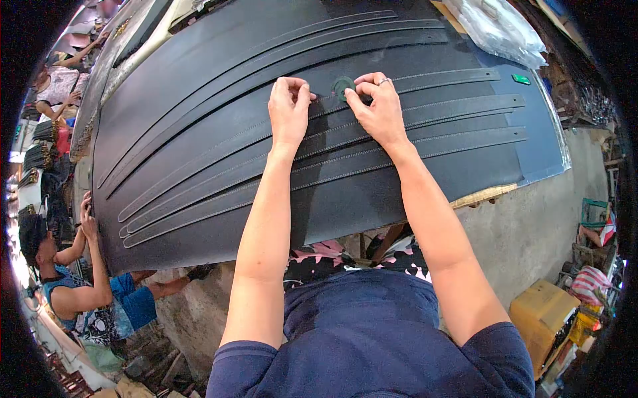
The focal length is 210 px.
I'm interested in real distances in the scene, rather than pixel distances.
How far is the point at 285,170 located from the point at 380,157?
0.489 feet

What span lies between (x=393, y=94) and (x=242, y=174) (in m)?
0.27

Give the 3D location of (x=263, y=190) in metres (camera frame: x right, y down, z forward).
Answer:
(-0.082, -0.025, 0.285)

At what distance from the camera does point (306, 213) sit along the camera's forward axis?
32.9 centimetres

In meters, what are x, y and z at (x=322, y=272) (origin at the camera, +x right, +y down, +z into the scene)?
(0.005, 0.132, 0.406)

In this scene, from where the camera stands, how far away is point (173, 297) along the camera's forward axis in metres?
1.39

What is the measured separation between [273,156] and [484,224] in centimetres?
132.9

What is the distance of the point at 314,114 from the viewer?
0.32 meters

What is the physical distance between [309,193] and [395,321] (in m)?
0.24

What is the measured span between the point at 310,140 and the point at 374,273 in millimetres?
284

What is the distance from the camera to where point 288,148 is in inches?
11.17

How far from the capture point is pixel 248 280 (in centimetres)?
27.0

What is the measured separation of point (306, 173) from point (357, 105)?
13.2cm

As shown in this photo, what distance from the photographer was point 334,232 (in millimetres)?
327

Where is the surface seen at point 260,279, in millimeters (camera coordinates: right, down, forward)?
(-86, 103, 273)

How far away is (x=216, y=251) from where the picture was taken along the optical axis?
34.6 cm

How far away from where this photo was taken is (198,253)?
0.35 metres

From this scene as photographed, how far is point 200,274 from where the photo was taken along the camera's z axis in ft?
4.20
